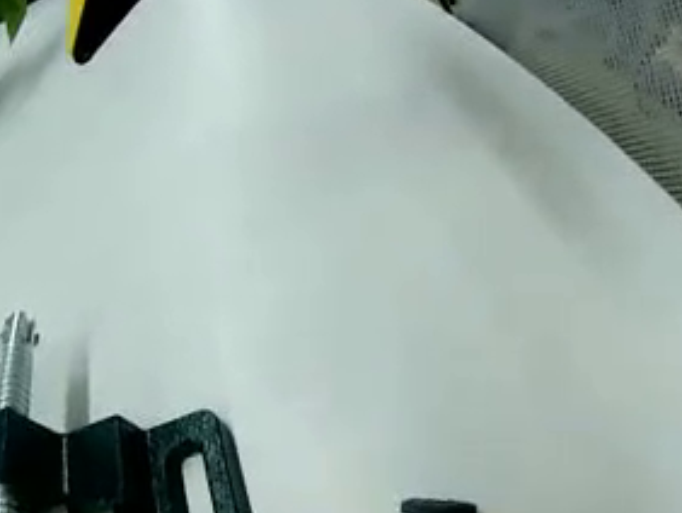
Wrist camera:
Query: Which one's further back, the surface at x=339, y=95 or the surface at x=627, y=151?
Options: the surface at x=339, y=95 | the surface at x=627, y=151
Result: the surface at x=339, y=95
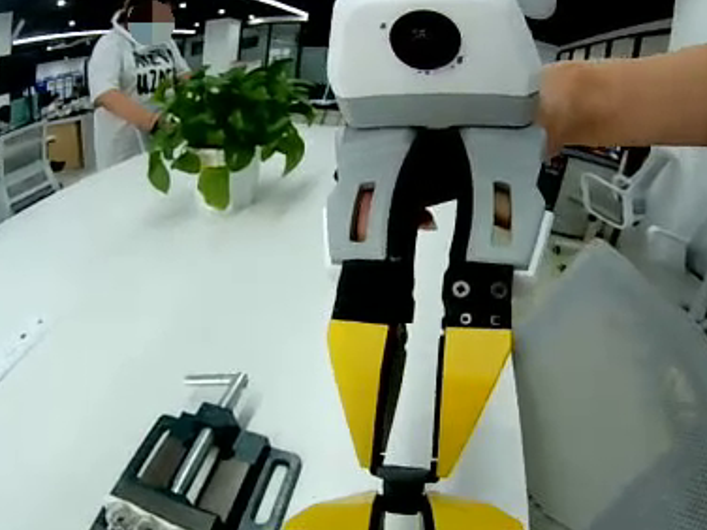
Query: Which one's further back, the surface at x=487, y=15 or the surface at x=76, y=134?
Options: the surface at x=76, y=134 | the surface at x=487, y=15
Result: the surface at x=76, y=134
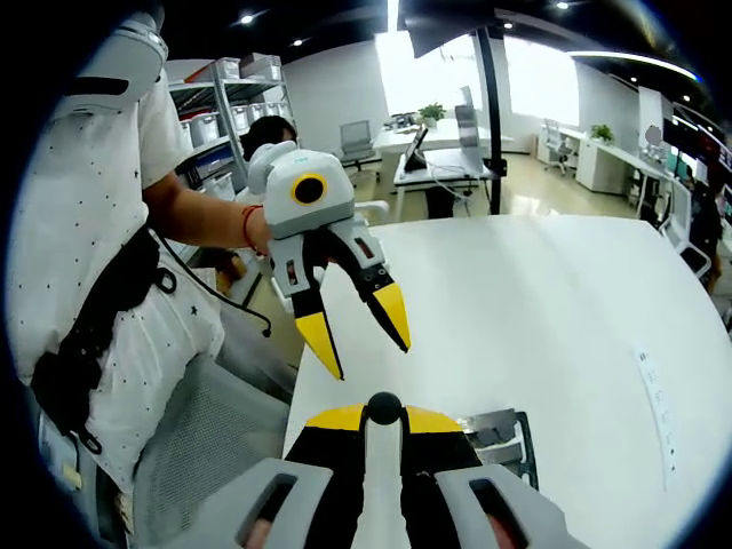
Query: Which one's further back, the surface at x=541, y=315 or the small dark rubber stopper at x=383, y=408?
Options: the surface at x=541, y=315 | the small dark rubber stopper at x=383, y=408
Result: the surface at x=541, y=315
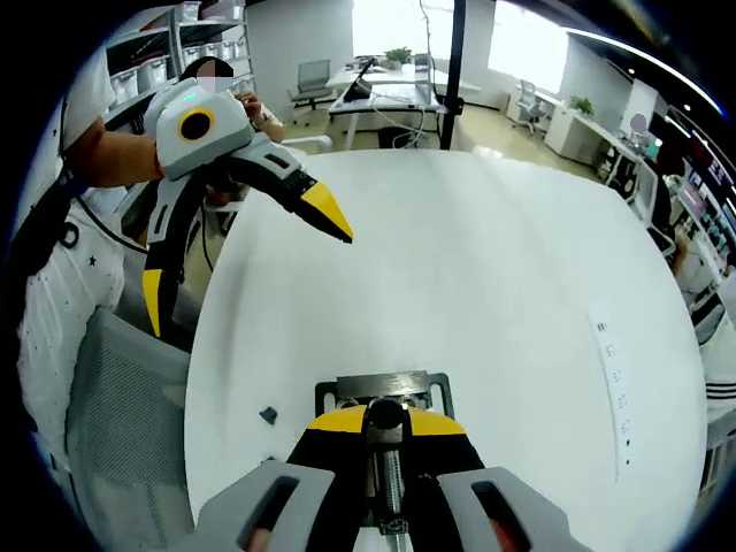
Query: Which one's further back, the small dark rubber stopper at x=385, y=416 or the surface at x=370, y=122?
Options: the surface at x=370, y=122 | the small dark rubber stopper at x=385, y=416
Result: the surface at x=370, y=122
